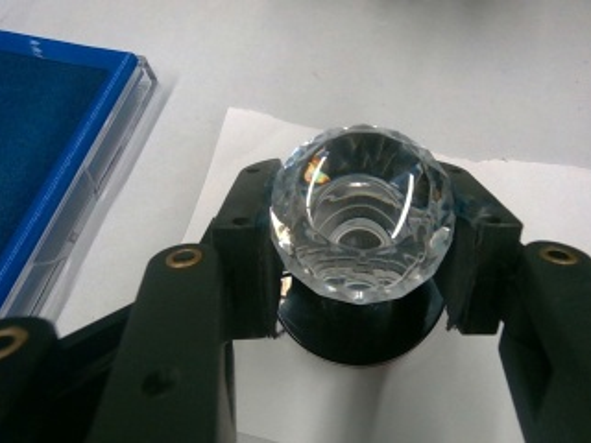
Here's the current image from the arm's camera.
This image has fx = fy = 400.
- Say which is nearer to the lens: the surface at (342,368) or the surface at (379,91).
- Pretty sure it's the surface at (342,368).
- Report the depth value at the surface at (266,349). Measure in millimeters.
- Its depth is about 125 millimeters.
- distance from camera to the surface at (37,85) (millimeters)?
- Depth: 158 millimeters.
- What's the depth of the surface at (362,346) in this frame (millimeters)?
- Approximately 99 millimeters.
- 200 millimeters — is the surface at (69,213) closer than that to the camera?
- yes
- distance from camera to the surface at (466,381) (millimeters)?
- It's 115 millimeters away.
